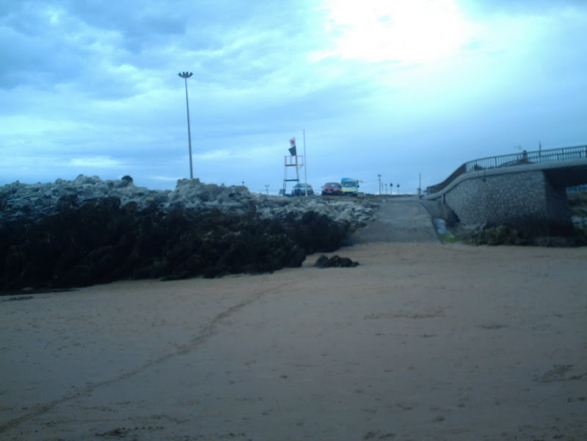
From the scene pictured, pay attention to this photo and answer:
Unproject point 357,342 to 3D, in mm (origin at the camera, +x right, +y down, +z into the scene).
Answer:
(936, 1769, 7402)

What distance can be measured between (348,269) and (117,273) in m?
8.01

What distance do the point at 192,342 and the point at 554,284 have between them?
8166 millimetres

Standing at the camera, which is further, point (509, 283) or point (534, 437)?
point (509, 283)

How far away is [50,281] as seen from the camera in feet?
55.8

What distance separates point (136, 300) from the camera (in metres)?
12.8

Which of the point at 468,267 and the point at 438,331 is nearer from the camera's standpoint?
the point at 438,331

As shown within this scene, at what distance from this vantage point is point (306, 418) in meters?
4.81

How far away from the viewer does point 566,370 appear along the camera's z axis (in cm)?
569

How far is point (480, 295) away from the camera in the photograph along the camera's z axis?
10.3 metres

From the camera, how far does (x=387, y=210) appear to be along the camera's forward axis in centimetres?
3353

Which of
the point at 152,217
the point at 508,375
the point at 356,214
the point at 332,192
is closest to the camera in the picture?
the point at 508,375

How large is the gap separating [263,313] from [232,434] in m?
5.44

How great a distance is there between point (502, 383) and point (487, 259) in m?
13.8

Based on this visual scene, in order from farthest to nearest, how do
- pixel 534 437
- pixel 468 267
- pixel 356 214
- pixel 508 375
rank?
pixel 356 214 → pixel 468 267 → pixel 508 375 → pixel 534 437

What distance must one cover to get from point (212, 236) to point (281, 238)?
2529mm

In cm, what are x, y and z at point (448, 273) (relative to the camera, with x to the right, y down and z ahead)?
(440, 151, 1441)

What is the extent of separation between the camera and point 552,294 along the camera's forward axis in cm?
1011

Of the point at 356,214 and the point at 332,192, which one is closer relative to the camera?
the point at 356,214

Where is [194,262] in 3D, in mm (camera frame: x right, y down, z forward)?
(-3370, 1405, 17219)

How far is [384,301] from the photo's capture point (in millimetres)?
10203

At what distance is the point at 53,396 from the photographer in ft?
19.1

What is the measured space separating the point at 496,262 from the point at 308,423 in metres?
14.2
